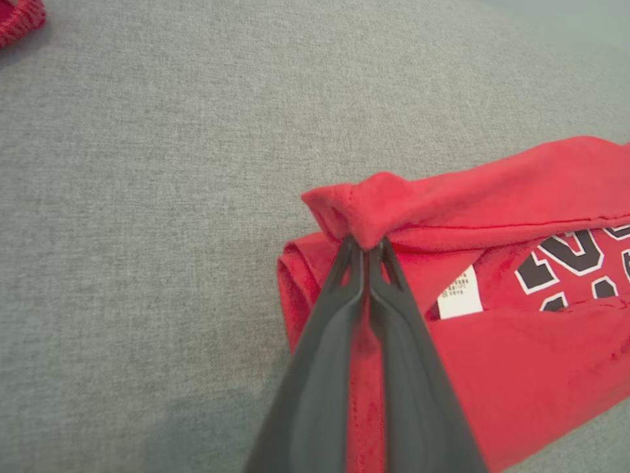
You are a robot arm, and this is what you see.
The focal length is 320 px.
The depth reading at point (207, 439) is 4.8 in.
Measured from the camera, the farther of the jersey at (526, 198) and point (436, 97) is point (436, 97).
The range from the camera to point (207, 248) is 5.6 in.
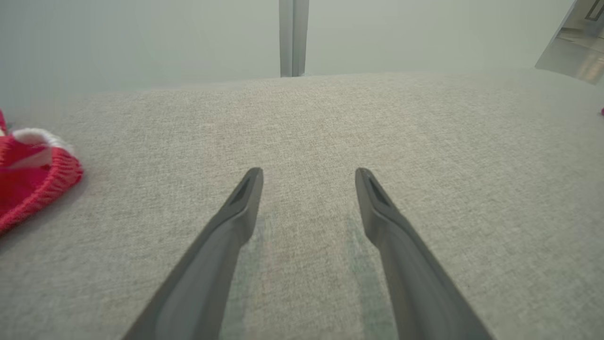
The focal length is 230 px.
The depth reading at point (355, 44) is 24.1 in.
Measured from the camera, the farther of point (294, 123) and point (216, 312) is point (294, 123).
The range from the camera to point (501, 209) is 5.2 in.
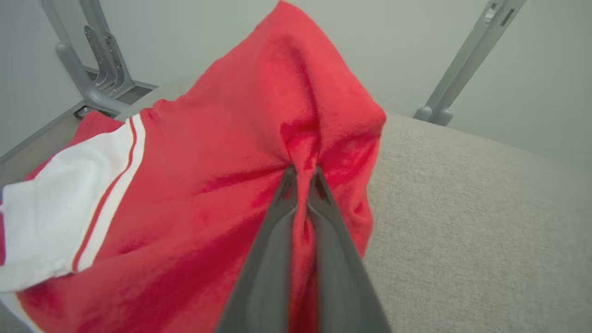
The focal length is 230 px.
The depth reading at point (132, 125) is 8.9 in.
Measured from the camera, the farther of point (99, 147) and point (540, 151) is point (540, 151).
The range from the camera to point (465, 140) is 12.7 in.
